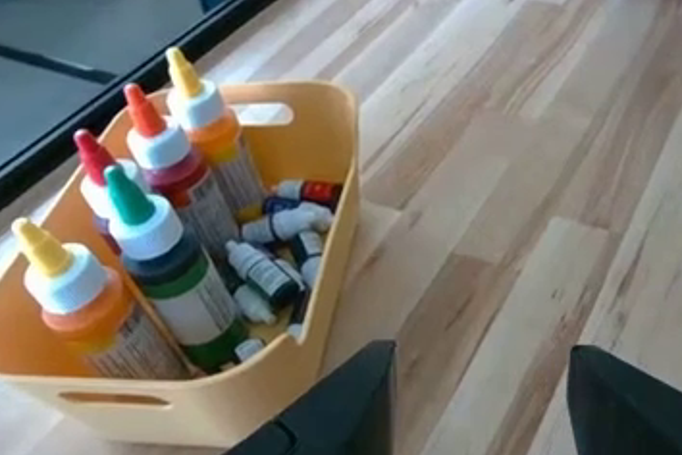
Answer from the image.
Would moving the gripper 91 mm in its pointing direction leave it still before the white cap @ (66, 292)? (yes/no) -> Yes.
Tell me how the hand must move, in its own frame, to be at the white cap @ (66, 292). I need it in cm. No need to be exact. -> You'd move 16 cm to the left, 4 cm down and 14 cm forward.
